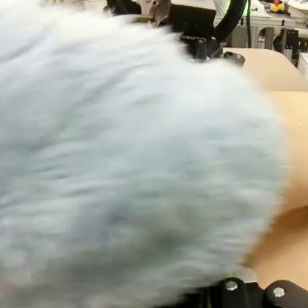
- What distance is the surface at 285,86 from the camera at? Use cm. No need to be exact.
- The surface at 285,86 sits about 55 cm away.
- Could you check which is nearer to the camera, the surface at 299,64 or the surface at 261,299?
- Pretty sure it's the surface at 261,299.
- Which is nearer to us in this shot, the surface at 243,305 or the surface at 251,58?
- Pretty sure it's the surface at 243,305.
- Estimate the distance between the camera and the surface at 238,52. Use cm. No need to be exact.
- Somewhere near 72 cm.
